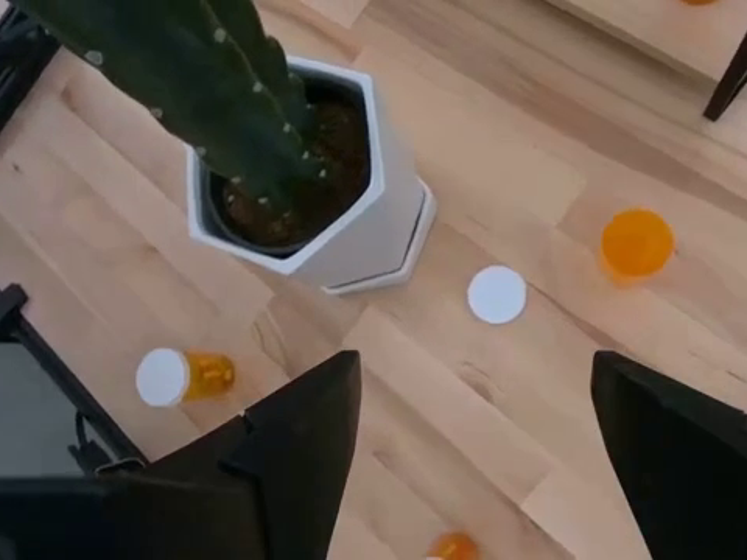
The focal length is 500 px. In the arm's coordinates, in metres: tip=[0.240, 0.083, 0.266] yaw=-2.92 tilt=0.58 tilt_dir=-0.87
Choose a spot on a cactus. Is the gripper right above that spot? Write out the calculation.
Cactus: pixel (184, 52)
Spot straight below the gripper: (559, 362)
Error right in the picture ≈ -0.104 m
Error up in the picture ≈ 0.106 m
Picture right, in the arm's axes = (cos(yaw), sin(yaw)) = (cos(-2.92), sin(-2.92)) = (-0.976, -0.220)
Picture up, in the arm's axes = (-sin(yaw), cos(yaw)) = (0.220, -0.976)
Move = error right * picture right + error up * picture up = -0.104 * (-0.976, -0.220) + 0.106 * (0.220, -0.976) = (0.125, -0.081) m
Target = tip + move = (0.240, 0.083) + (0.125, -0.081) = (0.365, 0.002) m
Length of the move = sqrt(0.125^2 + (-0.081)^2) = 0.149 m
Lined up (within 0.02 m)? 0.149 >= 0.02, so no
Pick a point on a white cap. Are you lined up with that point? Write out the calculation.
White cap: pixel (164, 367)
Spot straight below the gripper: (559, 362)
Error right in the picture ≈ -0.295 m
Error up in the picture ≈ -0.003 m
Picture right, in the arm's axes = (cos(yaw), sin(yaw)) = (cos(-2.92), sin(-2.92)) = (-0.976, -0.220)
Picture up, in the arm's axes = (-sin(yaw), cos(yaw)) = (0.220, -0.976)
Move = error right * picture right + error up * picture up = -0.295 * (-0.976, -0.220) + (-0.003) * (0.220, -0.976) = (0.287, 0.068) m
Target = tip + move = (0.240, 0.083) + (0.287, 0.068) = (0.527, 0.151) m
Length of the move = sqrt(0.287^2 + 0.068^2) = 0.295 m
Lined up (within 0.02 m)? 0.295 >= 0.02, so no
